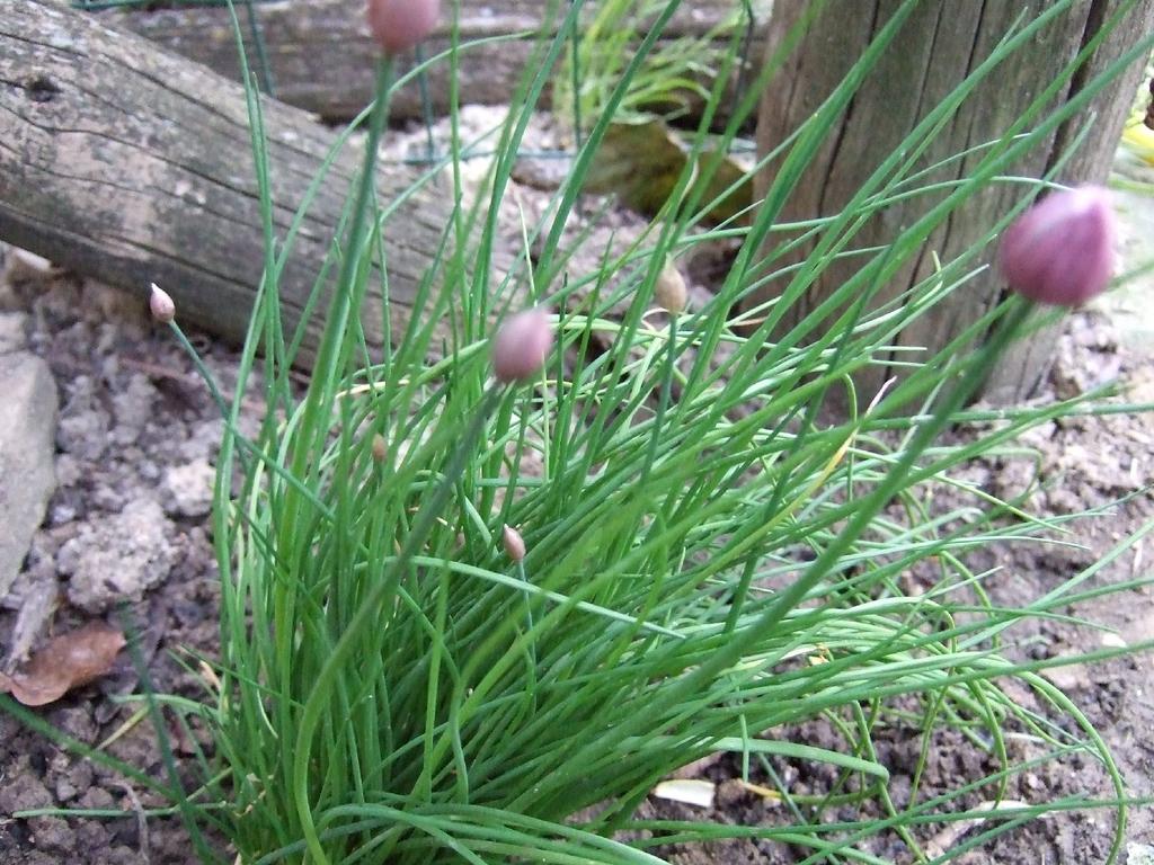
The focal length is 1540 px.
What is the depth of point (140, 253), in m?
0.505
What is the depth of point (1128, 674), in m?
0.451
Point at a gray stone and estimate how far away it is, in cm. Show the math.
Pixel: (117, 558)
Opposite edges: (68, 594), (169, 520)
Span in the image = √((169 − 68)² + (594 − 520)²) = 125 px
Actual span ≈ 3.7 cm
Distance = focal length × actual span ÷ span in the image = 1540 × 3.7 ÷ 125 = 45.6 cm
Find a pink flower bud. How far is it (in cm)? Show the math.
Pixel: (1062, 248)
Opposite edges: (1020, 293), (1108, 193)
Span in the image = √((1108 − 1020)² + (293 − 193)²) = 133 px
Actual span ≈ 2.0 cm
Distance = focal length × actual span ÷ span in the image = 1540 × 2.0 ÷ 133 = 23.2 cm
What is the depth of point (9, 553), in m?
0.453
